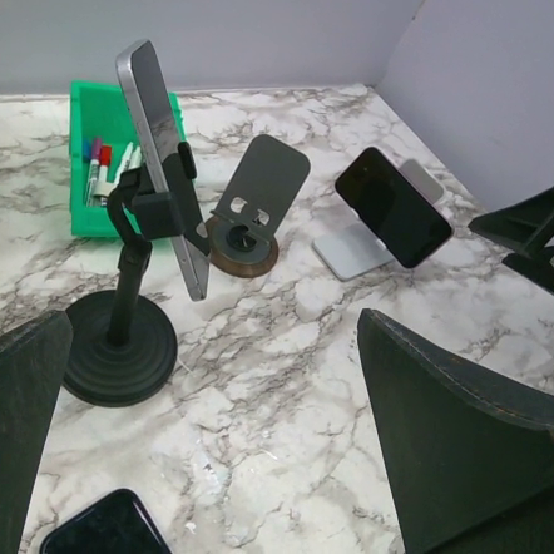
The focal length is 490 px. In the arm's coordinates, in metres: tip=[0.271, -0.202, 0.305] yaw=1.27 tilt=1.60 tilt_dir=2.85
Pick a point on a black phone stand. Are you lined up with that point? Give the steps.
Black phone stand: at (122, 360)
Going straight down, the gripper lands at: (114, 533)
Offset right in the image ≈ -0.016 m
Offset up in the image ≈ 0.133 m
Image right, in the arm's axes = (cos(yaw), sin(yaw)) = (cos(1.27), sin(1.27)) = (0.296, 0.955)
Image up, in the arm's axes = (-sin(yaw), cos(yaw)) = (-0.955, 0.296)
Move = offset right · image right + offset up · image up = -0.016 · (0.296, 0.955) + 0.133 · (-0.955, 0.296) = (-0.132, 0.024) m
Target = tip + move = (0.271, -0.202) + (-0.132, 0.024) = (0.139, -0.178) m
Length of the move = √((-0.132)² + 0.024²) = 0.134 m
Lined up (within 0.02 m)? 0.134 ≥ 0.02, so no
